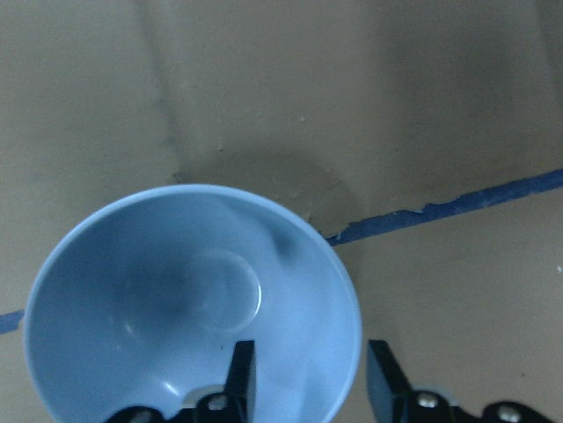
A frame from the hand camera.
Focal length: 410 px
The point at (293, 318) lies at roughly 20cm from the camera.
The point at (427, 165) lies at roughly 22cm from the camera.
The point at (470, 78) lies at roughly 21cm from the camera.
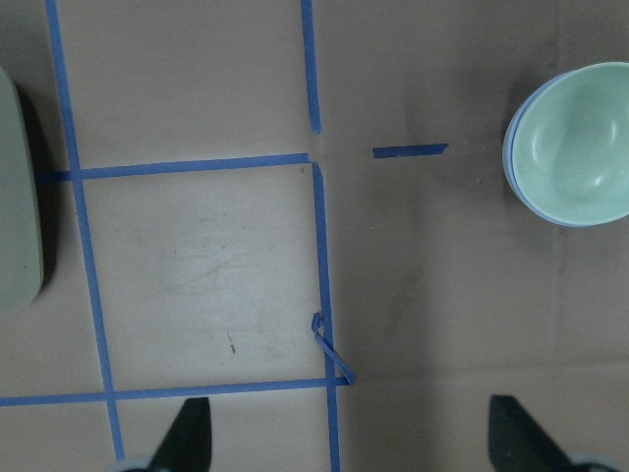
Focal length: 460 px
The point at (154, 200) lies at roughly 45cm from the camera.
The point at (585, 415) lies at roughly 49cm from the camera.
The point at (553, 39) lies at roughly 43cm from the camera.
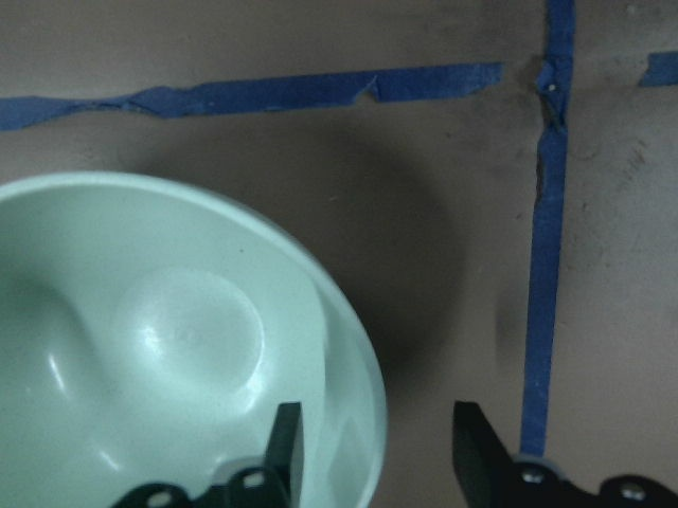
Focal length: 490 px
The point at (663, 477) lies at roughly 20cm from the camera.
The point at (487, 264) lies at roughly 17cm from the camera.
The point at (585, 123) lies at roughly 16cm from the camera.
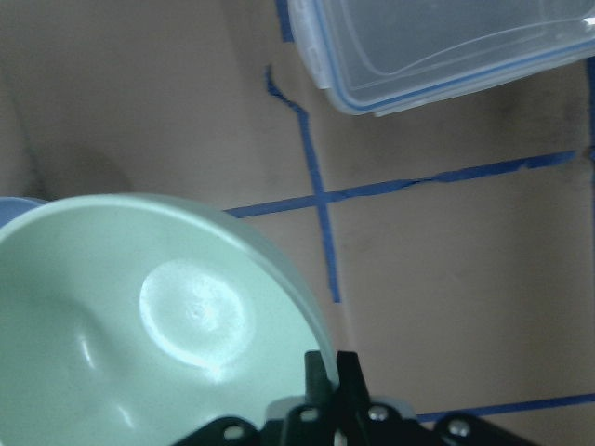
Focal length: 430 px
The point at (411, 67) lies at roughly 35cm from the camera.
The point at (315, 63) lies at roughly 30cm from the camera.
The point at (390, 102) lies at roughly 29cm from the camera.
